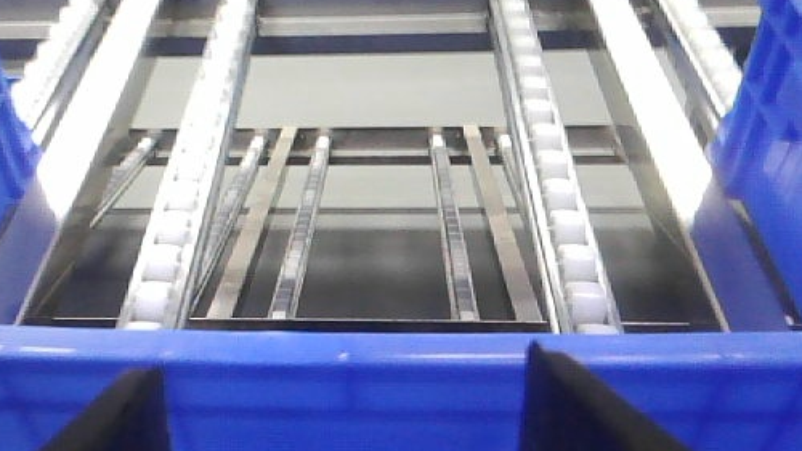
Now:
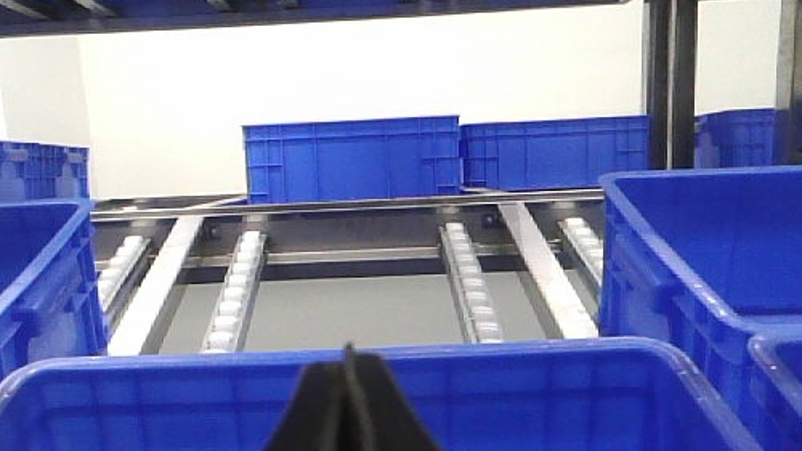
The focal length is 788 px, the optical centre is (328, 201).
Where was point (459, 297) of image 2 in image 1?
[512, 98]
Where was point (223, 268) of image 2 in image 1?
[201, 40]
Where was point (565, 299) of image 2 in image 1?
[668, 123]
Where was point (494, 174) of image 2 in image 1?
out of view
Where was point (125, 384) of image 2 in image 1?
out of view
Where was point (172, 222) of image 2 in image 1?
out of view
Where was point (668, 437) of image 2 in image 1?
out of view
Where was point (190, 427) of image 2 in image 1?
hidden
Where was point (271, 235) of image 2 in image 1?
out of view
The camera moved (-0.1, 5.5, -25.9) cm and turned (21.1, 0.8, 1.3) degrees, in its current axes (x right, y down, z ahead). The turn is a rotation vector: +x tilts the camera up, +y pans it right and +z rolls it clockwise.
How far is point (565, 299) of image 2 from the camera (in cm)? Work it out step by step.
In image 1: (668, 123)
Lens distortion: small
Corrected for the turn = (668, 123) rotated by (-21.1, -0.8, -1.3) degrees = (667, 410)
Shift in y = 410 - 299 = 111 px
Pixels from centre = 410 - 201 = 209 px
Depth = (focal length × move down - pixels from centre × move ahead) / shift = (788 × 5.5 - 209 × (-25.9)) / 111 = (4334 - (-5413.1)) / 111 = 9747.1 / 111 = 87.8 cm
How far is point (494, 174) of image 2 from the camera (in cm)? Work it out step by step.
In image 1: out of view, so can't triangulate
Depth by eye ≈ 188.2 cm
